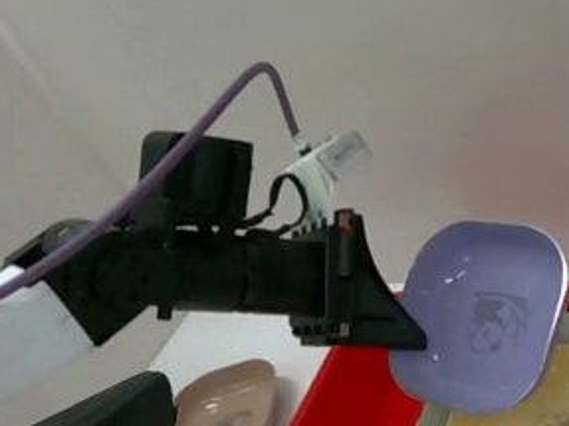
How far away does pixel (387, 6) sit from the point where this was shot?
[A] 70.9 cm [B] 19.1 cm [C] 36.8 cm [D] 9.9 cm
[A] 70.9 cm
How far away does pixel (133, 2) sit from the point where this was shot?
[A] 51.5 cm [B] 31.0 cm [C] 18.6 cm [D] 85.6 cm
[D] 85.6 cm
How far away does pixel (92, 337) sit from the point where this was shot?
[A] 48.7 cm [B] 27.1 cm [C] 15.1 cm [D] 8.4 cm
[A] 48.7 cm
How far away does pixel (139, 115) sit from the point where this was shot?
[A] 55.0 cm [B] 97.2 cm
[B] 97.2 cm
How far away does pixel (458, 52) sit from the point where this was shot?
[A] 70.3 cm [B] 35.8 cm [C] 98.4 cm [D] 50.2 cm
[A] 70.3 cm
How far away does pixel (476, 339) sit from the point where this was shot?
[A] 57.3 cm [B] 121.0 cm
[A] 57.3 cm
